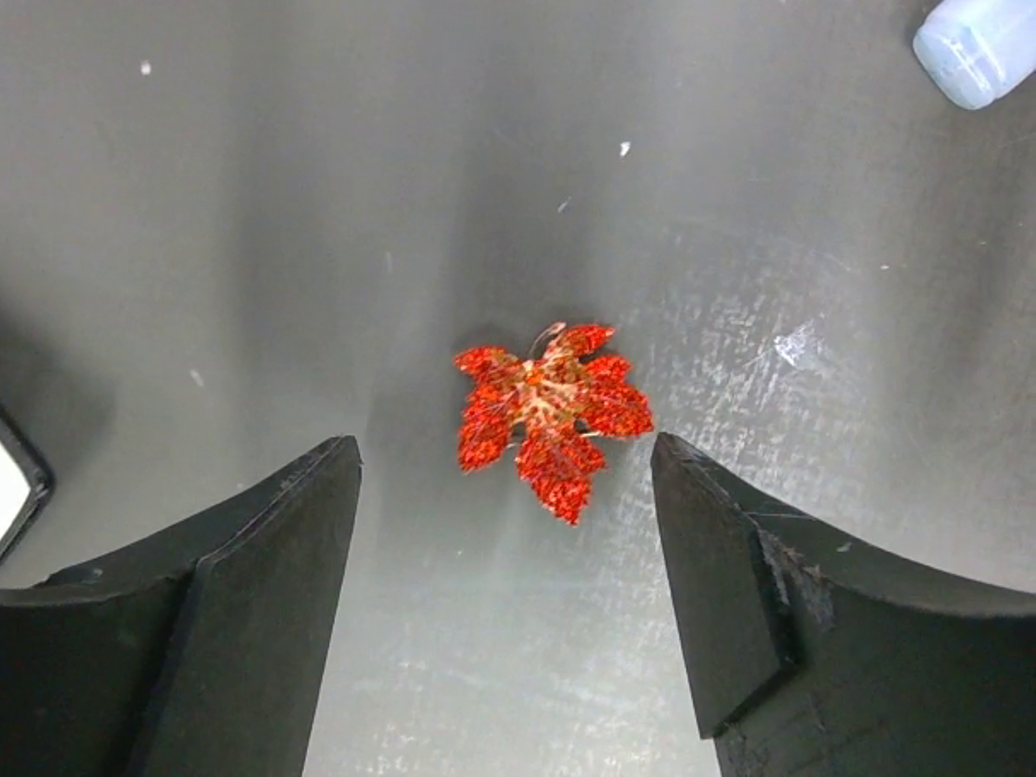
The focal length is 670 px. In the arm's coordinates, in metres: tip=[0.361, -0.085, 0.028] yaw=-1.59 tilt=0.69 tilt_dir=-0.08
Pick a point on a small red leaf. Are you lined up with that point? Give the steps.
Small red leaf: at (545, 415)
Where the gripper would land, going straight down: (501, 443)
Gap right in the image ≈ 0.010 m
Gap up in the image ≈ 0.007 m
Image right, in the arm's axes = (cos(yaw), sin(yaw)) = (cos(-1.59), sin(-1.59)) = (-0.019, -1.000)
Image up, in the arm's axes = (-sin(yaw), cos(yaw)) = (1.000, -0.019)
Move = gap right × image right + gap up × image up = 0.010 × (-0.019, -1.000) + 0.007 × (1.000, -0.019) = (0.007, -0.010) m
Goal = tip + move = (0.361, -0.085) + (0.007, -0.010) = (0.368, -0.095) m
Length of the move = √(0.007² + (-0.010)²) = 0.012 m
Lined up (within 0.02 m)? 0.012 < 0.02, so yes
